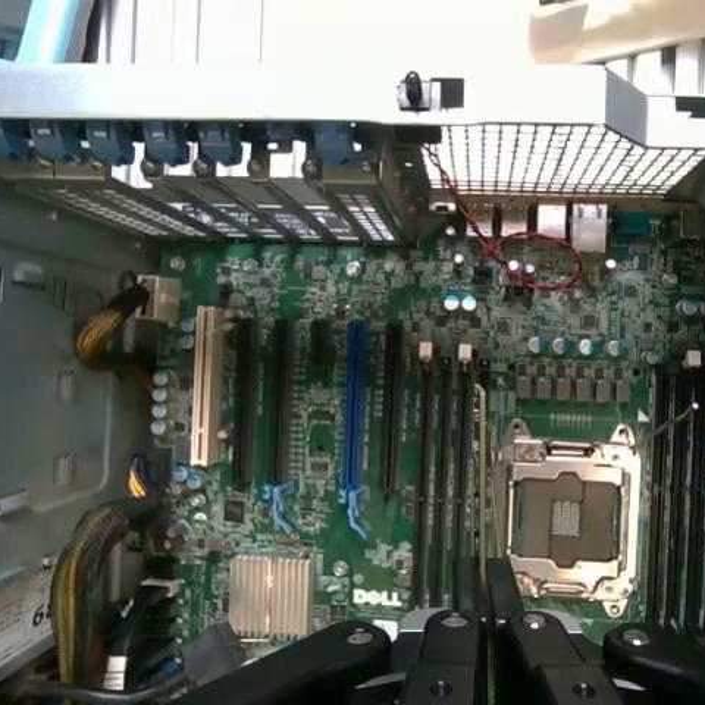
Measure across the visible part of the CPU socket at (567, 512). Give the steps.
Physical span: about 8.2 cm
Endpoints: (564, 596), (570, 442)
Apparent span = sqrt((570 - 564)^2 + (596 - 442)^2) = 154 px
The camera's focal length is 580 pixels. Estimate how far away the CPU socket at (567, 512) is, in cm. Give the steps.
Distance from the camera = focal length * physical span / apparent span = 580 * 8.2 / 154 = 30.9 cm
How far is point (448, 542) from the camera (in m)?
0.31
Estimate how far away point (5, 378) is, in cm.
23.1
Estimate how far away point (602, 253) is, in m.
0.28
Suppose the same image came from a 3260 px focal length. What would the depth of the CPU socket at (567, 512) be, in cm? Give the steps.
Distance from the camera = focal length * physical span / apparent span = 3260 * 8.2 / 154 = 173.6 cm
